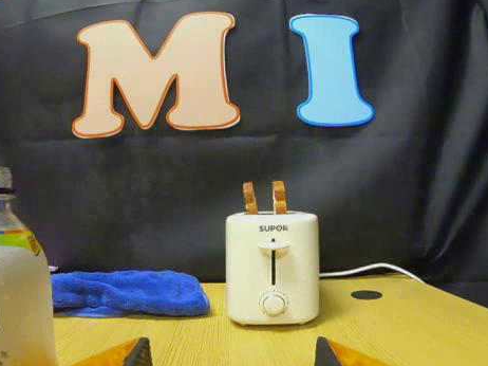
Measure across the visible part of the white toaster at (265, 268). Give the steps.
Actual size ~ 14.5 cm
Edges: (226, 268), (318, 268)
Size in pixels = 318 - 226 = 92 px
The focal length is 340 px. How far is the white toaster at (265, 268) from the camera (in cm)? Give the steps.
Depth = focal length * actual size / size in pixels = 340 * 14.5 / 92 = 53.6 cm
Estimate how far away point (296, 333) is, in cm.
48.0
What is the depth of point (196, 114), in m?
0.86
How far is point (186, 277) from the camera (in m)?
0.69
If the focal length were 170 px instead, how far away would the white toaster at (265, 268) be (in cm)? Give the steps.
Depth = focal length * actual size / size in pixels = 170 * 14.5 / 92 = 26.8 cm
